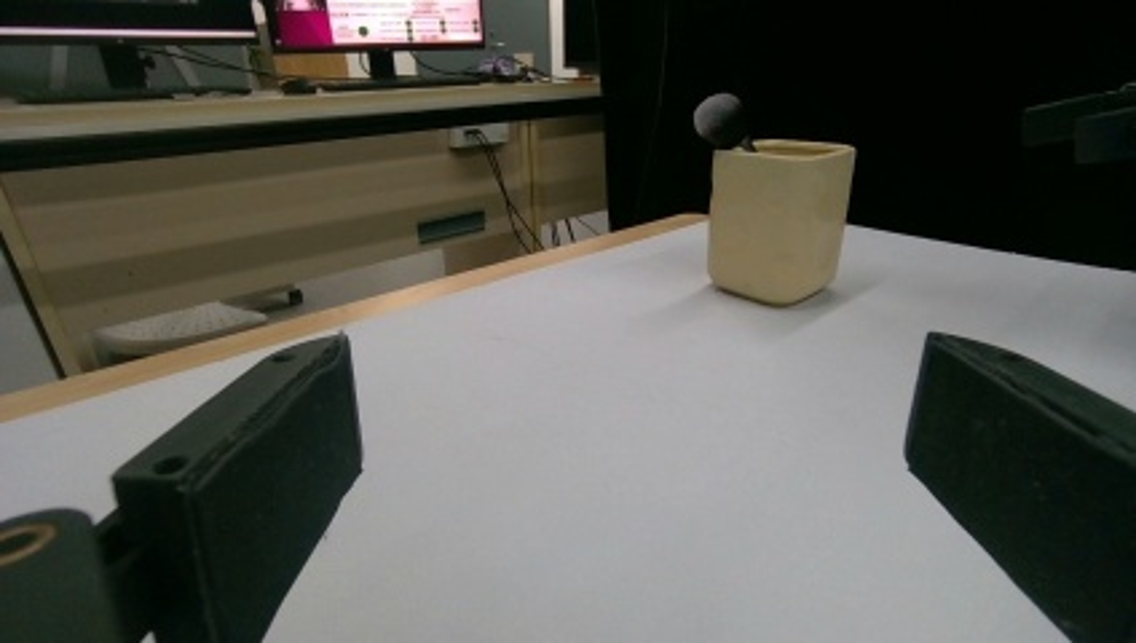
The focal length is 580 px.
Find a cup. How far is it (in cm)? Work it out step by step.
Position in the image: (783, 183)
Edge pixels: (711, 215), (842, 227)
Size in pixels = √((842 − 711)² + (227 − 215)²) = 132 px
Physical size ≈ 9.5 cm
Depth = focal length × physical size ÷ size in pixels = 580 × 9.5 ÷ 132 = 41.7 cm
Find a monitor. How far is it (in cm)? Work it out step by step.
Position in the image: (341, 33)
Edge pixels: (271, 38), (483, 38)
Size in pixels = 483 − 271 = 212 px
Physical size ≈ 59.3 cm
Depth = focal length × physical size ÷ size in pixels = 580 × 59.3 ÷ 212 = 162.2 cm
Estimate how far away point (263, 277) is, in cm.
137.6
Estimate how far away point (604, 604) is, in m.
0.200
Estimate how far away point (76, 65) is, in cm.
150.6
